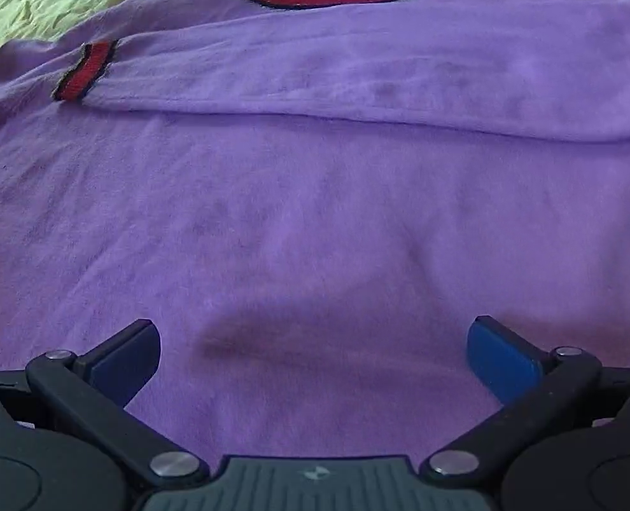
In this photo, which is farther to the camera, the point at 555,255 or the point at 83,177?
the point at 83,177

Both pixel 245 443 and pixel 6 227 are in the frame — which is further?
pixel 6 227

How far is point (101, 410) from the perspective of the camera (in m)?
0.07

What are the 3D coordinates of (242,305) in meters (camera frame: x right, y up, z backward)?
(-0.026, -0.018, -0.172)

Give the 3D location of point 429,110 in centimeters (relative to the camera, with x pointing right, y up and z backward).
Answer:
(5.4, 6.8, -21.3)

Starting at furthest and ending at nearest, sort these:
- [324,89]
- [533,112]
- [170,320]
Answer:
[324,89] > [533,112] > [170,320]

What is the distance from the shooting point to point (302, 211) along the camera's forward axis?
0.19 metres

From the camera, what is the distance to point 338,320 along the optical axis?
0.531 ft

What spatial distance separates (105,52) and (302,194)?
217 millimetres

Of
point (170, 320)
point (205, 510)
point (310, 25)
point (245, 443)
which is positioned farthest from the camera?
point (310, 25)

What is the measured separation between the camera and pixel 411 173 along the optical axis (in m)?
0.20

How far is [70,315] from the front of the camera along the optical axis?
0.603 ft

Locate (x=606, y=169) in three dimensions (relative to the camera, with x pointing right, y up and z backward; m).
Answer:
(0.126, 0.035, -0.175)

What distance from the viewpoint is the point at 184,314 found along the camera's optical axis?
0.17 meters

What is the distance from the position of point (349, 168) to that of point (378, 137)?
0.075 ft

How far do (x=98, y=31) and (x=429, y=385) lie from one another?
349 millimetres

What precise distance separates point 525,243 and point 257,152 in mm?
127

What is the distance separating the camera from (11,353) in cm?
17.7

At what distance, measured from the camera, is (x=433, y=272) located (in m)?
0.17

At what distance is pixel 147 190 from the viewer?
0.715 feet

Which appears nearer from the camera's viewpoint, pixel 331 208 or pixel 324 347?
pixel 324 347

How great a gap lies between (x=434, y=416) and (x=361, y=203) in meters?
0.09

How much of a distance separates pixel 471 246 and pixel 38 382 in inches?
5.72
